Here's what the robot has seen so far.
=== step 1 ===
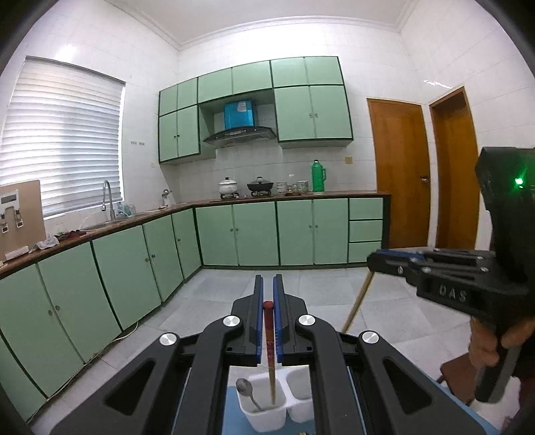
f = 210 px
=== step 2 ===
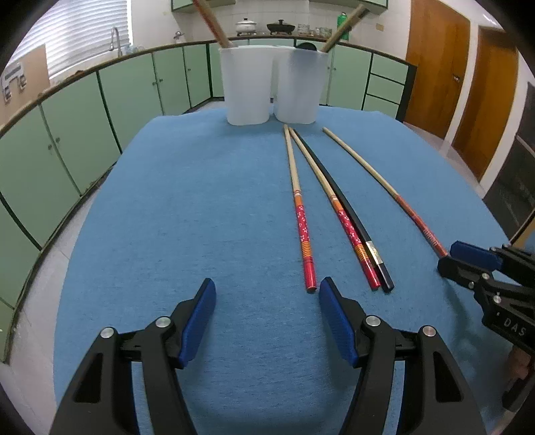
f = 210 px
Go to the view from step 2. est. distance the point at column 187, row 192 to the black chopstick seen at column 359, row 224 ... 0.15 m
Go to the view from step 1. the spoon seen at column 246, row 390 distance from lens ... 0.25 m
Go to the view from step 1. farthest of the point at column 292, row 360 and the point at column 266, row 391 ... the point at column 266, row 391
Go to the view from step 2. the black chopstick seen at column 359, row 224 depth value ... 0.15 m
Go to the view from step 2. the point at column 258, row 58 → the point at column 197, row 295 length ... 0.27 m
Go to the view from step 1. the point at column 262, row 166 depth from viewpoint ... 2.51 m
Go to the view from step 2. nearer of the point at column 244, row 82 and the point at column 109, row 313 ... the point at column 109, row 313
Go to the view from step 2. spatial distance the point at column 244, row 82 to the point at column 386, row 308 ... 0.29 m
